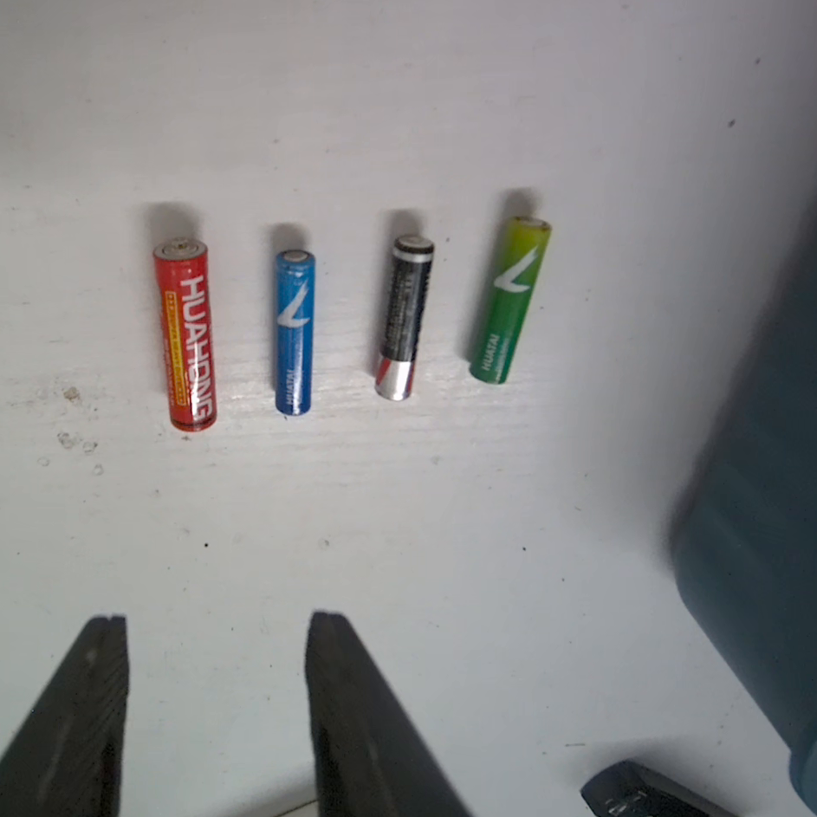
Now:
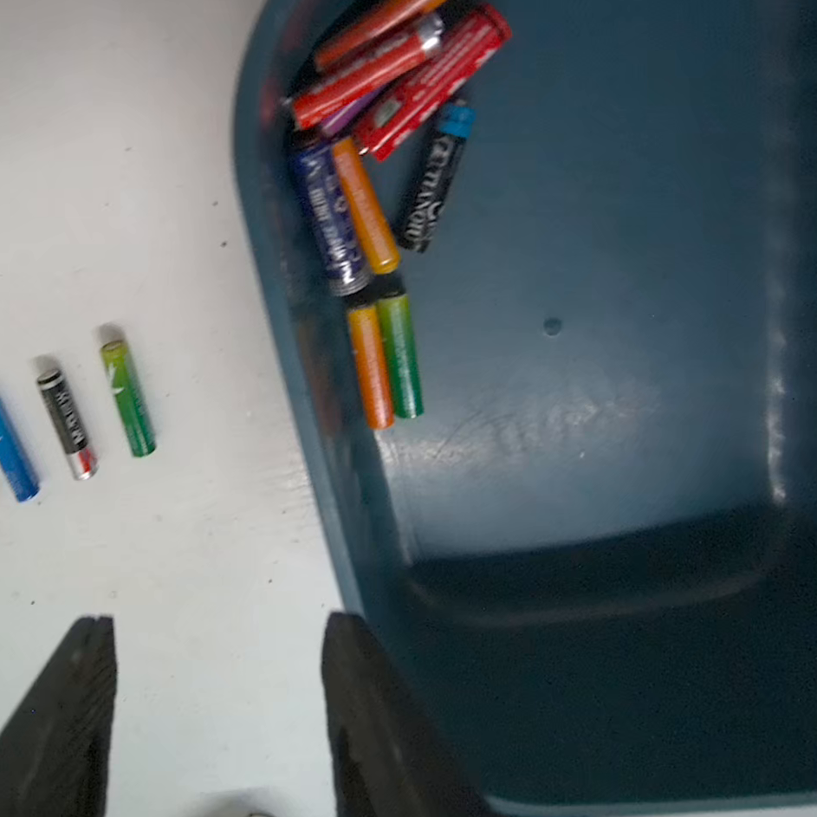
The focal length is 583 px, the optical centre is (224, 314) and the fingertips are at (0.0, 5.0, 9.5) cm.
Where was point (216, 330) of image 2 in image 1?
[651, 238]
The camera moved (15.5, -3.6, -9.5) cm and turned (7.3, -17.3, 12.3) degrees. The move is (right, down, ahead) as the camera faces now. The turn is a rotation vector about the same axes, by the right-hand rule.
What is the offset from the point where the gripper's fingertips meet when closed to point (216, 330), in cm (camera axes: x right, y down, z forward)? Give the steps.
Match in image 1: (651, 238)
Lens distortion: small
Corrected for the turn = (651, 238) rotated by (-7.3, 17.3, -12.3) degrees = (963, 160)
Shift in x = 963 − 216 = 747 px
Pixels from centre = 963 − 224 = 739 px
Depth = (focal length × move right − pixels from centre × move ahead) / shift = (583 × 15.5 − 739 × (-9.5)) / 747 = (9036.5 − (-7020.5)) / 747 = 16057 / 747 = 21.5 cm
Right of the camera = (x − centre x) × depth / focal length = (216 − 224) × 21.5 / 583 = -0.3 cm
Down from the camera = (y − centre y) × depth / focal length = (330 − 314) × 21.5 / 583 = 0.6 cm
From the fingertips = (right, down, depth) − fingertips = (-0.3, 0.6, 21.5) − (0.0, 5.0, 9.5) = (-0.3, -4.4, 12.0) cm
Would the fingertips close on that exact spot? no
